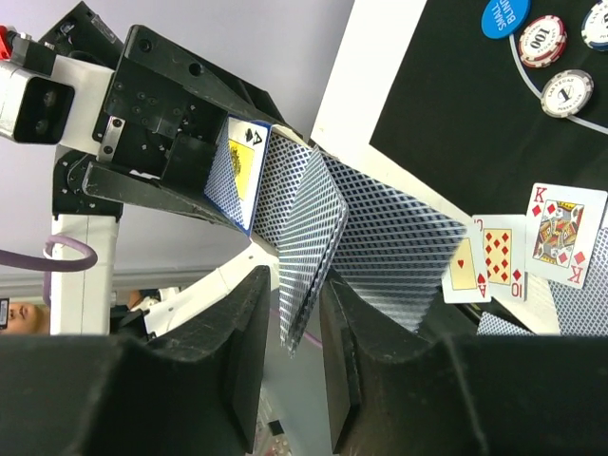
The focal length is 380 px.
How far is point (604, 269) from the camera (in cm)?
31.4
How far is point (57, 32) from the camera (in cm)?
27.2
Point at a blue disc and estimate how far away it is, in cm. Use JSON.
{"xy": [503, 16], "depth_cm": 38.9}
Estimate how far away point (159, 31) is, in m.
0.56
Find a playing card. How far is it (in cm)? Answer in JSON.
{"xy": [564, 216], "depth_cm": 34.0}
